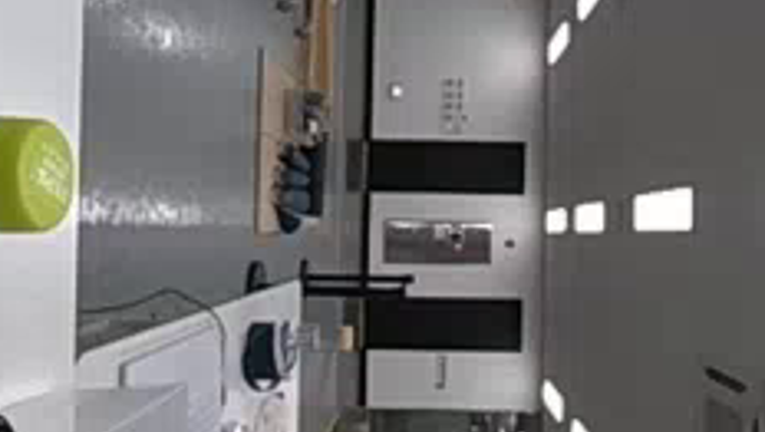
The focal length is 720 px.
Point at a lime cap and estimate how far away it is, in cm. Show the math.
Position in the image: (24, 173)
Opposite edges: (23, 117), (23, 232)
Size in the image = 232 - 117 = 115 px
True size ≈ 2.9 cm
Distance = focal length × true size / size in the image = 720 × 2.9 / 115 = 18.2 cm
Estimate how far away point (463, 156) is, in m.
6.044
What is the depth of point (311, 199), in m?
3.455
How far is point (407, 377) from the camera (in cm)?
605.0
